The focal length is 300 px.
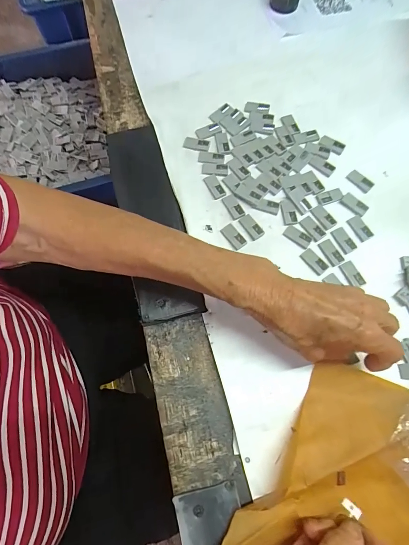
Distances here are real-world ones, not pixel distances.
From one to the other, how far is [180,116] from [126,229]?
8.14 inches

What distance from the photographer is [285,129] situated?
35.8 cm

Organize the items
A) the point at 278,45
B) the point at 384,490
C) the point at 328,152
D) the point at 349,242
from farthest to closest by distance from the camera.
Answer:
the point at 278,45 > the point at 328,152 > the point at 349,242 > the point at 384,490

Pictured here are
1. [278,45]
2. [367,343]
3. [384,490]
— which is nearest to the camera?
[367,343]

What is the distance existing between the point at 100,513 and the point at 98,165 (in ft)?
1.583

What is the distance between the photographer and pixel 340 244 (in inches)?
12.40

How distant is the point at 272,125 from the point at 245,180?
8.2 centimetres

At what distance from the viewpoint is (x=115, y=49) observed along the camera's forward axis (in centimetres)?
40.0

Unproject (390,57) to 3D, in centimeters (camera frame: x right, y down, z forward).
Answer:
(23.8, -27.4, 40.1)

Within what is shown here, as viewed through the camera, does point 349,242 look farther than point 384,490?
Yes

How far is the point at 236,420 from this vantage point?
0.841 ft

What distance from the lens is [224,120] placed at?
358 millimetres

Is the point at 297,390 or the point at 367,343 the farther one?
the point at 297,390

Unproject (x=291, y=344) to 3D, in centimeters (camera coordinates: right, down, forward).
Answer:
(6.5, 5.4, 23.0)

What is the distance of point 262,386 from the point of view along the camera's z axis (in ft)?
0.866

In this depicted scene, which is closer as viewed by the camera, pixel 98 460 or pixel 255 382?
pixel 255 382

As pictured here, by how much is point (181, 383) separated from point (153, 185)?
0.658 ft

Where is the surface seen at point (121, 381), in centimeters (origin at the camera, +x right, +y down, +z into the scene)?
(-13.0, 17.1, 46.9)

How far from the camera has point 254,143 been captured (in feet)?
1.145

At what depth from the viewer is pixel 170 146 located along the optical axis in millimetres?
342

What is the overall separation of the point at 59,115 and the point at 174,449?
560mm

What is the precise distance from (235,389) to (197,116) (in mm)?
304

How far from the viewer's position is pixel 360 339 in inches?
8.32
